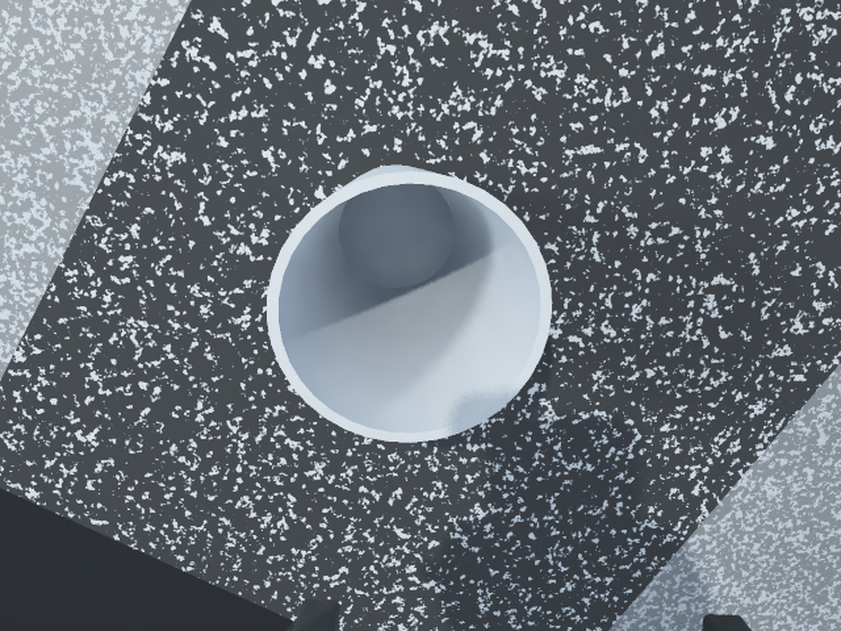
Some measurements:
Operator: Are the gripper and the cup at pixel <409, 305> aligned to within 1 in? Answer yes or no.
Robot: no
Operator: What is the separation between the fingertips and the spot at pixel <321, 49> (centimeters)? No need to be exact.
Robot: approx. 22 cm
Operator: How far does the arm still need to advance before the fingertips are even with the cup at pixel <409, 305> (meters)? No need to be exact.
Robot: approx. 0.16 m
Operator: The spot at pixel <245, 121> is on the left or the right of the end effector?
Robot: left
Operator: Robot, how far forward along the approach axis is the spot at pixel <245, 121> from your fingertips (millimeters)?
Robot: approx. 170 mm
